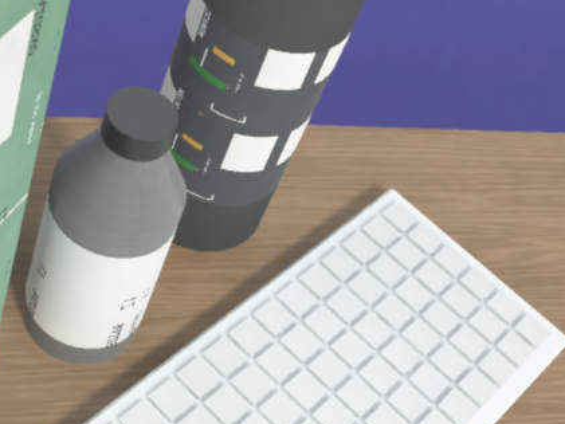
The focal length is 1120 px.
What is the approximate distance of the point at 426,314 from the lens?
603mm

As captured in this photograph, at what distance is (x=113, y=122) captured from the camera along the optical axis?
17.30 inches

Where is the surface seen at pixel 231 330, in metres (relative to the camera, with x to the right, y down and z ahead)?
(-0.025, 0.059, 0.557)

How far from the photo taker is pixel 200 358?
21.30 inches

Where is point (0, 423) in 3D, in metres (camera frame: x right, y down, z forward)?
(-0.129, 0.097, 0.505)

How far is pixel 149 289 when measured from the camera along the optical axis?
514 mm

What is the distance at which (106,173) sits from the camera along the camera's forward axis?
17.84 inches

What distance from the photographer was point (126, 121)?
0.442 meters

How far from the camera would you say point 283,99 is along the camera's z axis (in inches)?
20.47

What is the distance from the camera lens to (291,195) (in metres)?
0.651

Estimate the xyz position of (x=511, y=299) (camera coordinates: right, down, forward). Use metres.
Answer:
(0.126, 0.048, 0.629)

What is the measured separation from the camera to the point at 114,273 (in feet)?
1.580

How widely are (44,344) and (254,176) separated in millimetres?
133
